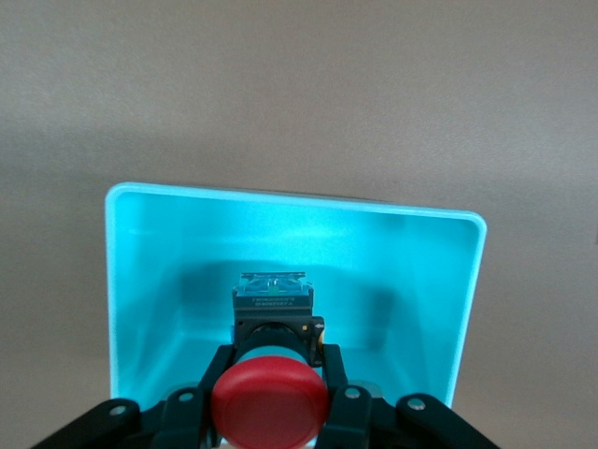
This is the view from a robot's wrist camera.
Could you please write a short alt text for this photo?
A black gripper holds a part with a round red cap over an open cyan bin.
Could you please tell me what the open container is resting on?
A plain greyish surface
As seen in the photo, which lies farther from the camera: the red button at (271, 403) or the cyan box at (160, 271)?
the cyan box
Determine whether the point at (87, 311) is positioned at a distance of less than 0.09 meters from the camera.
no
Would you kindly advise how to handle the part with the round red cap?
Grip it gently but securely, and avoid pressing on the red cap.
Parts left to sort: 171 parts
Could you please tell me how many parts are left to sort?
There are 171 parts left to sort.
